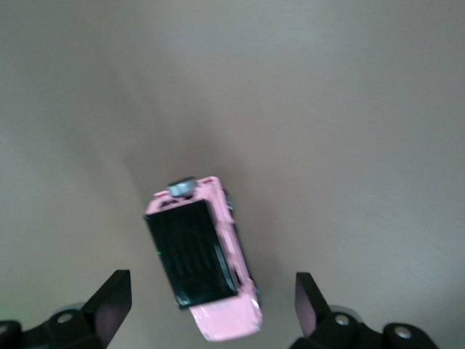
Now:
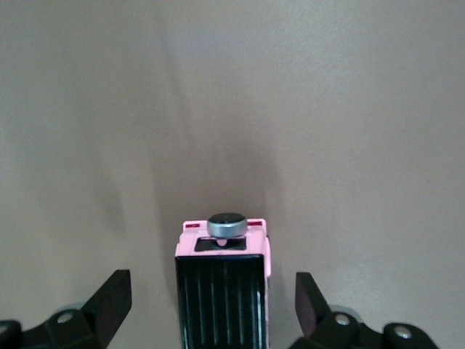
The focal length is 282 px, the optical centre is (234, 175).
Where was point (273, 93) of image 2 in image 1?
[196, 73]
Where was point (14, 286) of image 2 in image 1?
[50, 279]
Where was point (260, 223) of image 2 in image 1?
[211, 180]
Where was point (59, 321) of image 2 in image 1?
on the gripper
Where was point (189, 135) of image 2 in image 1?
[142, 126]
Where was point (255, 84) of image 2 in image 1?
[180, 71]
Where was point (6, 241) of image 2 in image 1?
[33, 247]
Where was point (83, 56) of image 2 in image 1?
[44, 89]
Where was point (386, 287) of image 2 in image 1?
[337, 206]
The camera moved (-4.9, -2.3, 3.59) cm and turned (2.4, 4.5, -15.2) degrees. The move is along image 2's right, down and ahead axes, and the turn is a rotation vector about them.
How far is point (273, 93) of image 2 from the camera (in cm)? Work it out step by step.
Match in image 1: (196, 73)
Lens distortion: small
Corrected for the turn = (196, 73) rotated by (-2.4, -4.5, 15.2) degrees = (201, 76)
Parallax in x = 201 - 273 = -72 px
Pixels from centre = 201 - 234 = -33 px
Depth = (focal length * move right - pixels from centre * move ahead) / parallax = (282 * (-4.9) - (-33) * 3.59) / (-72) = (-1381.8 - (-118.47)) / (-72) = -1263.33 / (-72) = 17.5 cm
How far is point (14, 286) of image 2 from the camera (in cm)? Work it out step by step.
Match in image 1: (50, 279)
Lens distortion: small
Corrected for the turn = (50, 279) rotated by (-2.4, -4.5, 15.2) degrees = (-11, 240)
Parallax in y = 240 - 286 = -46 px
Pixels from centre = 240 - 175 = 65 px
Depth = (focal length * move down - pixels from centre * move ahead) / parallax = (282 * (-2.3) - 65 * 3.59) / (-46) = (-648.6 - 233.35) / (-46) = -881.95 / (-46) = 19.2 cm
